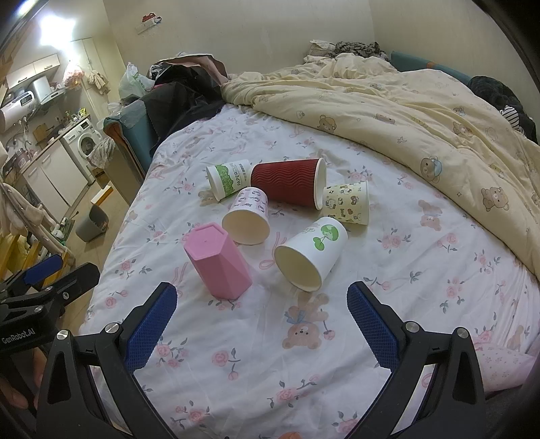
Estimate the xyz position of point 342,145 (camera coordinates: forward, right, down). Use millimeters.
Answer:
(443, 191, -187)

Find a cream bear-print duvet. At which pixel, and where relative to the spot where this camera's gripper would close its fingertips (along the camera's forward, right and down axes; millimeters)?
(422, 111), offset (278, 475, -370)

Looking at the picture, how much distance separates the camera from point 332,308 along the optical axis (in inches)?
9.03

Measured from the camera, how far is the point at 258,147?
521mm

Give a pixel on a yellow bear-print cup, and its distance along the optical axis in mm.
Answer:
(348, 203), 278 mm

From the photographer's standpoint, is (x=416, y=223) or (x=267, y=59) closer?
(x=416, y=223)

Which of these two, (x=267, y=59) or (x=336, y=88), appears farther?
(x=267, y=59)

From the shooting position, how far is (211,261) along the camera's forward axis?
21.1 centimetres

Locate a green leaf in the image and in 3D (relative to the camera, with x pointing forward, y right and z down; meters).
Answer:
[319, 243], at (0.227, 0.065, 0.021)

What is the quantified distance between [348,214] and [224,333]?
23.4 centimetres

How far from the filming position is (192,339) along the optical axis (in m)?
0.23

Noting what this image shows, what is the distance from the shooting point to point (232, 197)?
1.328 feet

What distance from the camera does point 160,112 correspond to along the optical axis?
2.098 feet

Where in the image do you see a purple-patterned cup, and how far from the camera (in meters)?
(248, 216), 0.287 meters

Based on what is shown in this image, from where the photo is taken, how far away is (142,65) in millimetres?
1005

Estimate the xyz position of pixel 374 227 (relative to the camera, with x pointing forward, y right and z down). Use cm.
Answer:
(29.1, 17.6, 0.4)

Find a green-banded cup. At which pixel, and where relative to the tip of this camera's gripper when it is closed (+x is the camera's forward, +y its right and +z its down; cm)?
(228,179), offset (24.7, -6.3, -12.0)

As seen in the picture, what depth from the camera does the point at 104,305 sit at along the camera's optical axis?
248mm

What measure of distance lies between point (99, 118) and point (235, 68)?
2.25m

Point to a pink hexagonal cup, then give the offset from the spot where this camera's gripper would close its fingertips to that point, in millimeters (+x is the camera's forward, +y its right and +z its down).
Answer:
(218,262), offset (84, -47, 3)

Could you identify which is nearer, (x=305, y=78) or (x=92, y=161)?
(x=92, y=161)

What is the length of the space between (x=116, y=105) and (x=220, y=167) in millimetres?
871

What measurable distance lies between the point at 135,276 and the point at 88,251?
4.501 feet
